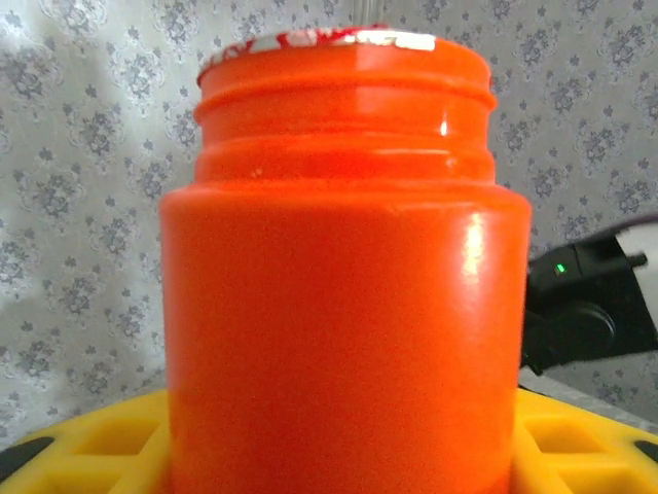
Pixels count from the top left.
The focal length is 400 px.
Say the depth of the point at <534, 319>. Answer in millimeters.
252

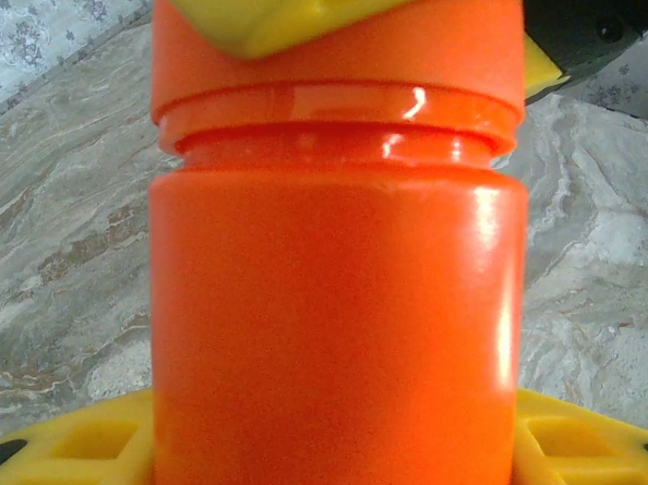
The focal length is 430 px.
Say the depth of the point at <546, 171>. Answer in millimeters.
459

